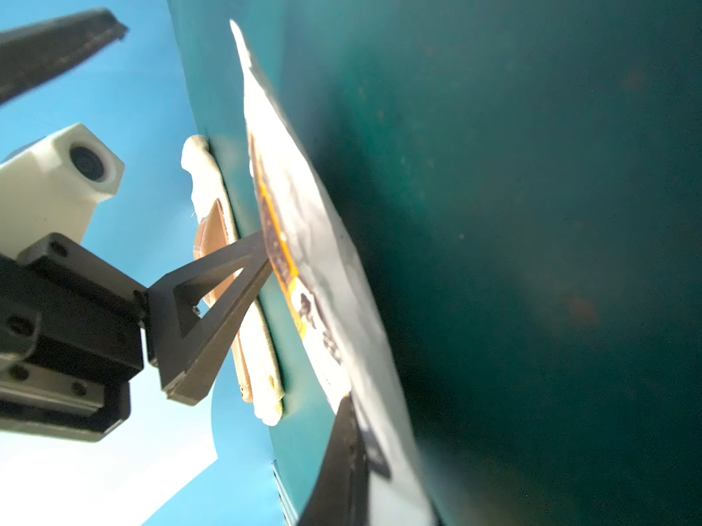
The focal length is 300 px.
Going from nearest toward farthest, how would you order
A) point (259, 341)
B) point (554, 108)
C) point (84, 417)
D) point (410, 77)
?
point (554, 108) → point (410, 77) → point (84, 417) → point (259, 341)

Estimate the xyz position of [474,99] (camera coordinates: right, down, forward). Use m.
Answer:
(0.024, -0.029, 0.055)

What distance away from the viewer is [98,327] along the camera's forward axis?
0.400ft

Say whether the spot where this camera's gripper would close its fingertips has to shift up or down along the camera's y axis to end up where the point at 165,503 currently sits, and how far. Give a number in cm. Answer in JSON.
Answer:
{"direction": "down", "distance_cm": 21.8}

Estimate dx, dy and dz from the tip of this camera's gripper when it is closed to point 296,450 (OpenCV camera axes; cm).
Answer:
(-5.4, 10.5, 16.8)

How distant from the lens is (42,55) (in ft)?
0.260

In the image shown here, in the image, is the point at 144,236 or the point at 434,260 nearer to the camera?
the point at 434,260

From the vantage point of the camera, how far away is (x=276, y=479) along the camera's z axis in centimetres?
42.2

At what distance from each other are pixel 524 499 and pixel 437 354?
33mm

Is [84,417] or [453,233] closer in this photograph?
[453,233]

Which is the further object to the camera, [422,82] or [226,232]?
[226,232]

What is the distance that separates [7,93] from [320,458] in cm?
22.0

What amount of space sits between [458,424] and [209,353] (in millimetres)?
101

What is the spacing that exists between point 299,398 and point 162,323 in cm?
11.4

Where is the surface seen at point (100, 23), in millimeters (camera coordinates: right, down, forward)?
(-78, -69, 90)

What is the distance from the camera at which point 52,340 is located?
103 mm

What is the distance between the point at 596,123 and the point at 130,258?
417mm

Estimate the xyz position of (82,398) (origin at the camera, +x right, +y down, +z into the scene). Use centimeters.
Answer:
(-9.6, 4.5, 10.9)

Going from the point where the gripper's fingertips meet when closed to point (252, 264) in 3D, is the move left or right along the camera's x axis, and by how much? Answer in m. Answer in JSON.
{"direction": "left", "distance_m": 0.052}

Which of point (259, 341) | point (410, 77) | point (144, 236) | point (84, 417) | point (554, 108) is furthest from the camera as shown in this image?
point (144, 236)

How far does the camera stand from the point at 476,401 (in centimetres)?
7.2

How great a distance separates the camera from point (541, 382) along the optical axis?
57 mm

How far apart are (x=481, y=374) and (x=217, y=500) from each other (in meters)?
0.462

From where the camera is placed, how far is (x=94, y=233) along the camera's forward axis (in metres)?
0.326

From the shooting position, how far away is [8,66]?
7.5cm

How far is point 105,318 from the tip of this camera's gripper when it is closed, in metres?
0.117

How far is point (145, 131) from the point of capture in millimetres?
343
